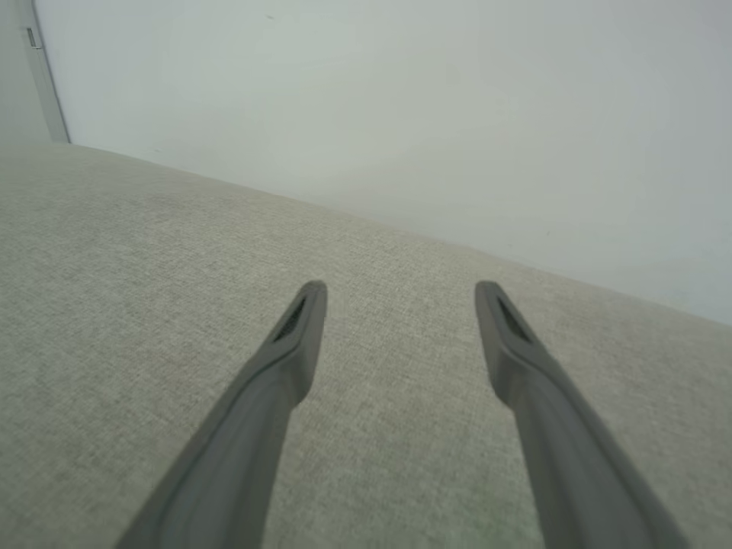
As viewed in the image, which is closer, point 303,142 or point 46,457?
point 46,457

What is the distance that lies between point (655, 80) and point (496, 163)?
172 mm

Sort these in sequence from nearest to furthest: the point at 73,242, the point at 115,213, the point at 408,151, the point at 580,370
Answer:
the point at 580,370, the point at 73,242, the point at 115,213, the point at 408,151

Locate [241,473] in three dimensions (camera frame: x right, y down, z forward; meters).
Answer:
(-0.021, 0.034, 0.064)

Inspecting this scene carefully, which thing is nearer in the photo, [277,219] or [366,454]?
[366,454]

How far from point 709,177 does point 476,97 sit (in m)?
0.256

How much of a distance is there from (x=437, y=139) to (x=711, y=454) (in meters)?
0.405

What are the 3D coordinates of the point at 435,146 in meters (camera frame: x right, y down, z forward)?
(0.087, -0.161, 0.457)

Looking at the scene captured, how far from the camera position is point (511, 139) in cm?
41.3

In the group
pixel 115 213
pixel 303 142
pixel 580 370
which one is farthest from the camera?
pixel 303 142

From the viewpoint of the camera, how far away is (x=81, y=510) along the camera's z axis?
10.5 cm

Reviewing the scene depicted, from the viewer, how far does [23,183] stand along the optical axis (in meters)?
0.314

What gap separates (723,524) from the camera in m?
0.107

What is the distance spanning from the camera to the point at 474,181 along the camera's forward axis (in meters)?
0.453

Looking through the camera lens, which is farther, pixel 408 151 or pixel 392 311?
pixel 408 151

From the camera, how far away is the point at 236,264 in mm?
225

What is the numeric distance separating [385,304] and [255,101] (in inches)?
18.78

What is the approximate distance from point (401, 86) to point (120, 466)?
1.487ft

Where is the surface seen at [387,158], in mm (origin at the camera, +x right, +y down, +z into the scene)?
(29, -156, 493)

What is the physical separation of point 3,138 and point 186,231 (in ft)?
2.439

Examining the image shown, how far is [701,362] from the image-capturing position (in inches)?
7.20

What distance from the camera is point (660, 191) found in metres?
0.364

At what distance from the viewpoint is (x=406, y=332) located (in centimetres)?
18.2
